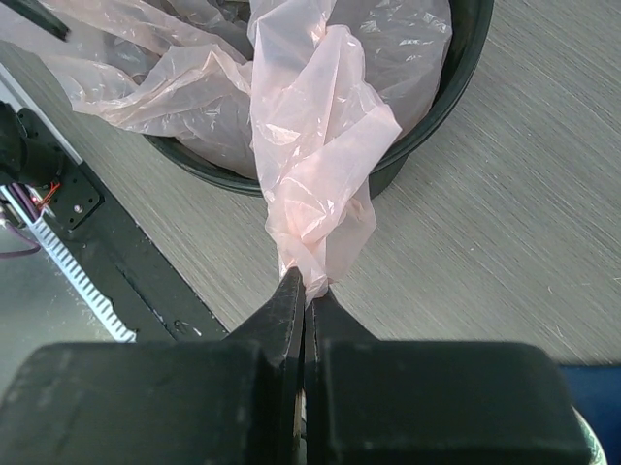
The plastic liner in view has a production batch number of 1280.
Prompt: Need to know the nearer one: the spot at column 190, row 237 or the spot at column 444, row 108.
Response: The spot at column 444, row 108.

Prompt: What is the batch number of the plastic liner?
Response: Batch number 1280

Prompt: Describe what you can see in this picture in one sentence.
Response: My black gripper is holding a bunched-up part of a thin, translucent pinkish plastic bag that lines a dark round bin on a greyish wood-look surface.

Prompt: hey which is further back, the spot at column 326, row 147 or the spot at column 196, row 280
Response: The spot at column 196, row 280.

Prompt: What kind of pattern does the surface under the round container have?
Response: It has fine, streaky lines like wood grain.

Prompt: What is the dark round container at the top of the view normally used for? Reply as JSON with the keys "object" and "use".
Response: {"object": "bin", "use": "holding rubbish"}

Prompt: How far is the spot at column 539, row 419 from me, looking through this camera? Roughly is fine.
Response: Approximately 3 centimeters.

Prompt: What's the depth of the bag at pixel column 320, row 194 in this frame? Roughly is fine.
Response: Approximately 13 centimeters.

